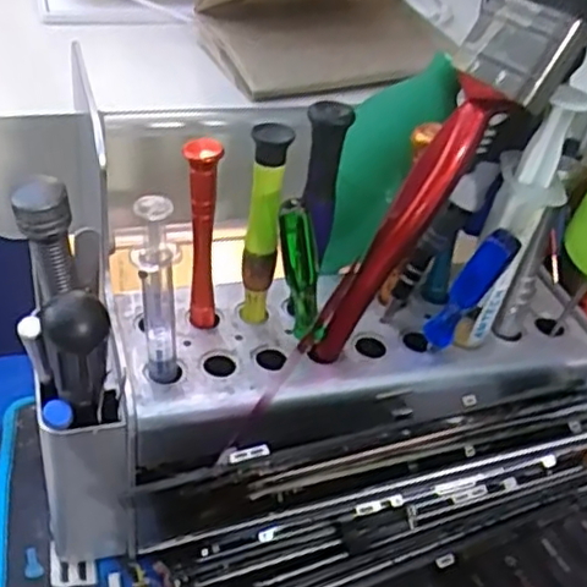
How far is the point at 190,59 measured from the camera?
474 millimetres

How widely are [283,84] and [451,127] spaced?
0.163 m

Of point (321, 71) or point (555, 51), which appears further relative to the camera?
point (321, 71)

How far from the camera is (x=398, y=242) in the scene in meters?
0.287

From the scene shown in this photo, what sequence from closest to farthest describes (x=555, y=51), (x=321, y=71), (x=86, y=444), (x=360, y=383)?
1. (x=555, y=51)
2. (x=86, y=444)
3. (x=360, y=383)
4. (x=321, y=71)

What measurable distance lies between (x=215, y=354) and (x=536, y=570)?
0.150m

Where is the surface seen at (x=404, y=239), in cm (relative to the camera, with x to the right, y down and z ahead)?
(4.0, -2.0, 28.7)

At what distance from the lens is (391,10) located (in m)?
0.493

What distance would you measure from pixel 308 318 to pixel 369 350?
3.0 centimetres

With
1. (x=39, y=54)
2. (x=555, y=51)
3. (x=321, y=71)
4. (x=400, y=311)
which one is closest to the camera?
(x=555, y=51)

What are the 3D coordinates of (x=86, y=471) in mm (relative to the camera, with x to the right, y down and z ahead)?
(-76, 65, 283)

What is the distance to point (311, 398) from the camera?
0.965 ft

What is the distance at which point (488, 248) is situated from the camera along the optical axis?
280mm

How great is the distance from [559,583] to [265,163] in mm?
195

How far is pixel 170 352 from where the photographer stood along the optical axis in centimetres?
28.1

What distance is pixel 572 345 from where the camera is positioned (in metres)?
0.335

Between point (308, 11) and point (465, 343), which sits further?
point (308, 11)

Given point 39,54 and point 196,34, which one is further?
point 39,54

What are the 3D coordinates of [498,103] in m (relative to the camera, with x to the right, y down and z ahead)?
(0.069, -0.064, 0.271)

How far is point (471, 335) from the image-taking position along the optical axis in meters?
0.316

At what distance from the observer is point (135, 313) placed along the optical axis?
1.031ft

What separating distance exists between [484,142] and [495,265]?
0.045m
